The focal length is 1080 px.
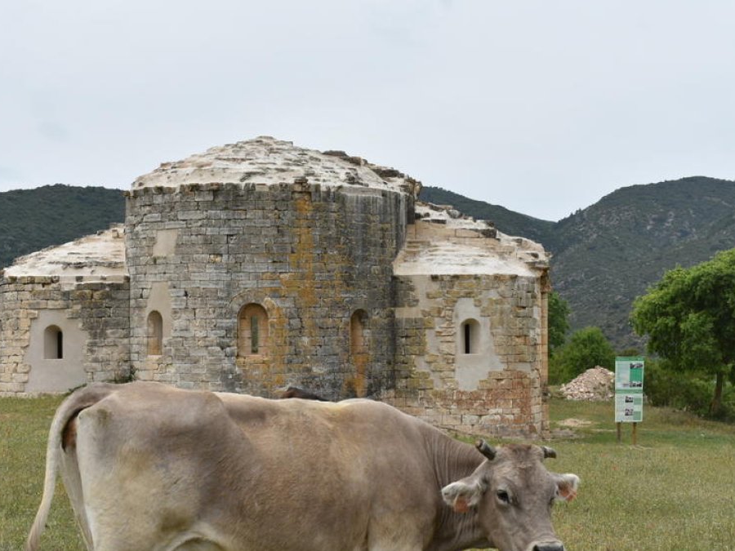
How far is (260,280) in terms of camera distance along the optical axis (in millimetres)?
20776

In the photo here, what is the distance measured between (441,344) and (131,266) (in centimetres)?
656

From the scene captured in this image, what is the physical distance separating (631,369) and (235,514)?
1560 cm

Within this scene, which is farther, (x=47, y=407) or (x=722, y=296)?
(x=722, y=296)

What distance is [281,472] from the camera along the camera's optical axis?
247 inches

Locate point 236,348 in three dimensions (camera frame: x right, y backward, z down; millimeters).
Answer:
(-2522, -20808, 1399)

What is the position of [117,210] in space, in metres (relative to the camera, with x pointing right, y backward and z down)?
(-15.54, -66.94, -4.06)

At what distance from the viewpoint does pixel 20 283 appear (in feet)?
76.8

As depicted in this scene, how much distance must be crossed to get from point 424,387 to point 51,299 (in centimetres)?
828

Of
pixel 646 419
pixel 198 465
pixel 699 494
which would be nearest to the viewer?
pixel 198 465

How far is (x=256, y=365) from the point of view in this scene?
816 inches

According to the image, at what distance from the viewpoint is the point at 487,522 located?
6.70 meters

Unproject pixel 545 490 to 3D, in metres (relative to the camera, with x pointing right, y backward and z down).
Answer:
(1.07, -6.56, 1.29)

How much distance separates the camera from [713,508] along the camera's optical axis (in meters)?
12.9

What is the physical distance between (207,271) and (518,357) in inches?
257

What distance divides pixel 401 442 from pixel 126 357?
56.1ft

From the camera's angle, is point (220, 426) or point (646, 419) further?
point (646, 419)

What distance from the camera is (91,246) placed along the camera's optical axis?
81.0 ft

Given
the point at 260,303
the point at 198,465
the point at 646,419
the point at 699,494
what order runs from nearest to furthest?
the point at 198,465 < the point at 699,494 < the point at 260,303 < the point at 646,419

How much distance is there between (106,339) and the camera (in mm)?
23139

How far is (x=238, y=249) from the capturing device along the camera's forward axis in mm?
20794

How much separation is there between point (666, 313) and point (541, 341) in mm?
9381
